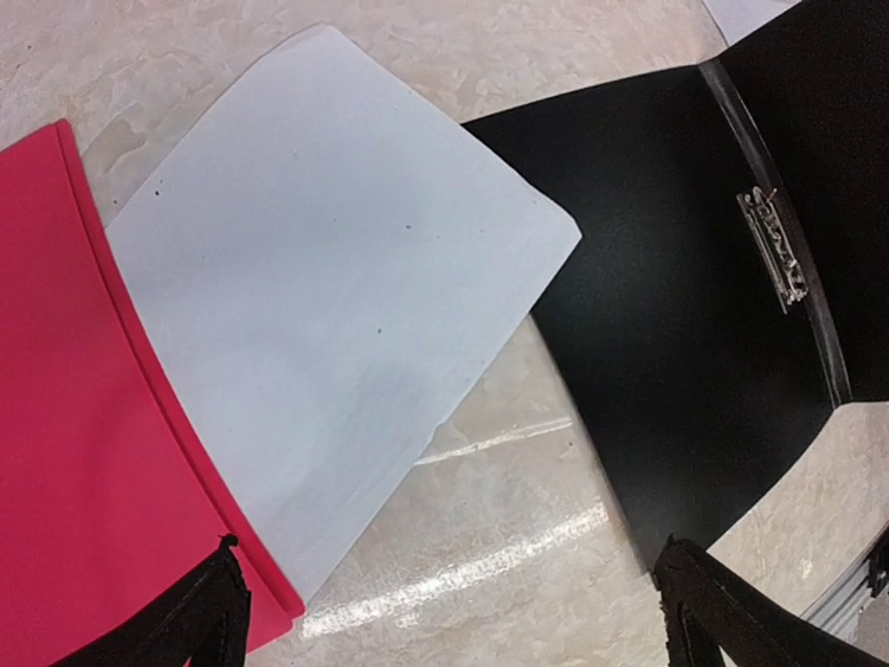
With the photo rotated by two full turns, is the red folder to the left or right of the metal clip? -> left
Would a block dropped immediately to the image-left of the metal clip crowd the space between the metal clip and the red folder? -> yes
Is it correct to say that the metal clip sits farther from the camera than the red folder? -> yes
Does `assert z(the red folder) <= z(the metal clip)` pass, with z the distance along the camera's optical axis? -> yes
